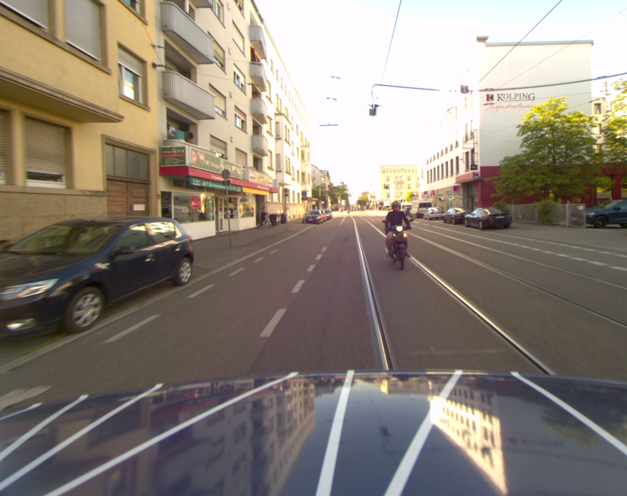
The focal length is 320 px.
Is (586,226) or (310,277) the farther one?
(586,226)

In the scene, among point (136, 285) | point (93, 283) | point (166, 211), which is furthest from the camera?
point (166, 211)

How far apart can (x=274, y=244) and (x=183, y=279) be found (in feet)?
29.5

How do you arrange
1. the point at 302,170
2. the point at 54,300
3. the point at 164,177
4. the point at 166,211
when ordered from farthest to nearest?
the point at 302,170 > the point at 166,211 > the point at 164,177 > the point at 54,300

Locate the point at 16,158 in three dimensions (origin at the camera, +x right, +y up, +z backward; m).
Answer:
(-6.50, 2.05, -7.77)

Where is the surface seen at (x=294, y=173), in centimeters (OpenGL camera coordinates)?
(-223, 979, -4130)

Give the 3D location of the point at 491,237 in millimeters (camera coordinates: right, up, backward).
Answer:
(9184, 505, -15407)

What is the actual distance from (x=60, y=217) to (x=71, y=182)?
3.24ft

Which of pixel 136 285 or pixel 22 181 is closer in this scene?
pixel 136 285

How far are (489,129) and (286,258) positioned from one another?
88.7ft

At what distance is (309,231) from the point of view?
23.8 m

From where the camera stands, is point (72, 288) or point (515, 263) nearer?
point (72, 288)

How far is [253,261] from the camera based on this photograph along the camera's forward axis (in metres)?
11.2

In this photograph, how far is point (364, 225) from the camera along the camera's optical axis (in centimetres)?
2704

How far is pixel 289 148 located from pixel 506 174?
21.0m

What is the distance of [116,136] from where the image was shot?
10.6m

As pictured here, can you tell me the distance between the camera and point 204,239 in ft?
54.7

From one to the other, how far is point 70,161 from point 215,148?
9458 millimetres

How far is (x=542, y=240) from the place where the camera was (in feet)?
44.8

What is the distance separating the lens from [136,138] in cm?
1154

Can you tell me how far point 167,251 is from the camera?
22.0ft

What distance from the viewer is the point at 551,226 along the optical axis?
18.3 metres

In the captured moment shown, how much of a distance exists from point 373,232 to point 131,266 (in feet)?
53.2
